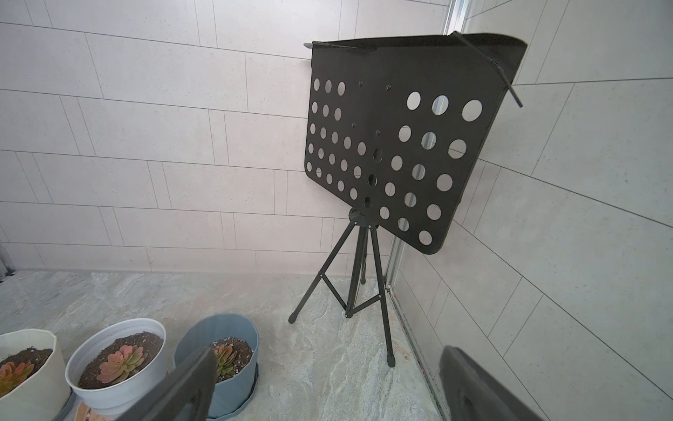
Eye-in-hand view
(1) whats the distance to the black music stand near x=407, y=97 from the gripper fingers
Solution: Something like 0.369 metres.
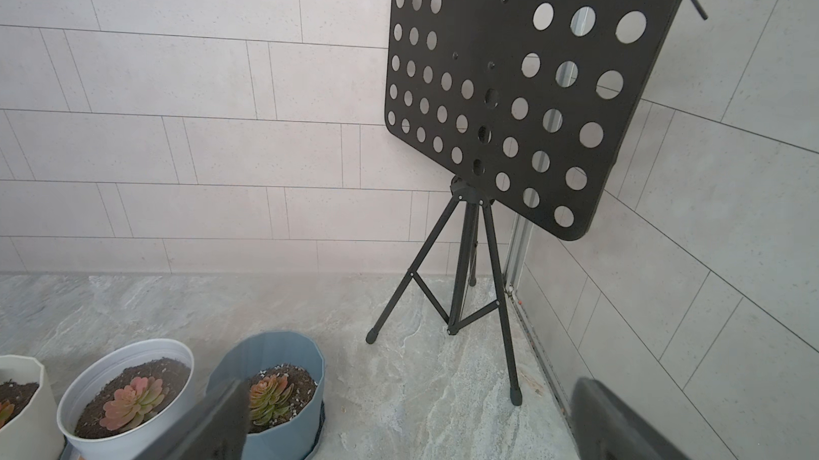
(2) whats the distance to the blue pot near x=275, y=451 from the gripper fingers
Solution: Something like 0.404 metres.
